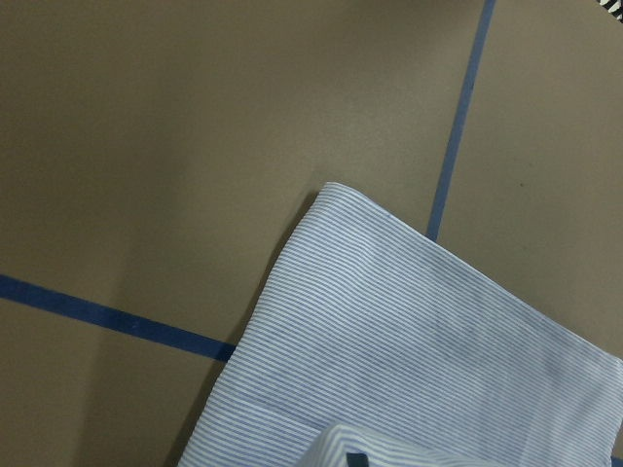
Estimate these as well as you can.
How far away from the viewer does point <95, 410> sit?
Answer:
Approx. 8.6 inches
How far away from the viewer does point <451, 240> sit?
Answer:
Approx. 12.5 inches
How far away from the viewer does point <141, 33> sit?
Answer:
Approx. 9.8 inches
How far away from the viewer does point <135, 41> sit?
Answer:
Approx. 9.7 inches
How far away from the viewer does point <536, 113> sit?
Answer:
Approx. 14.8 inches
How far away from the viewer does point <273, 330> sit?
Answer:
Approx. 9.8 inches
